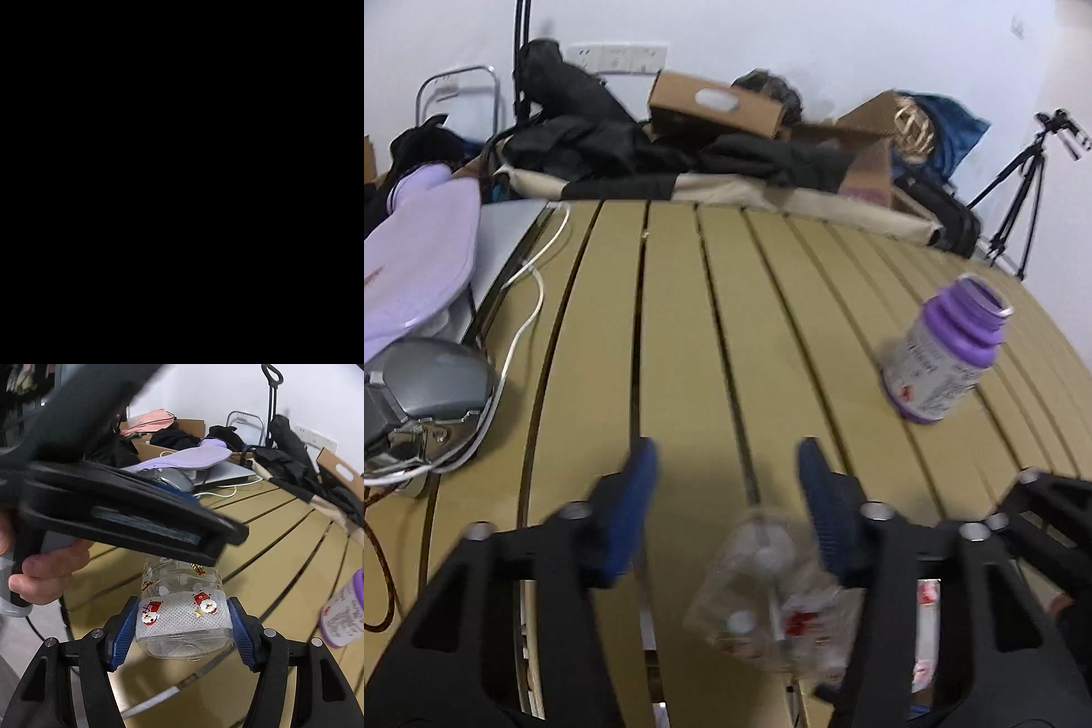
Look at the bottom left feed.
Measured point to point, the slatted wooden table @ (284, 543) and pixel (171, 469) are 20.9 cm apart.
Measured point to point, pixel (151, 471) and pixel (159, 420) are 119.0 cm apart.
Measured point to point, pixel (250, 690) and pixel (218, 491) are 34.0 cm apart.
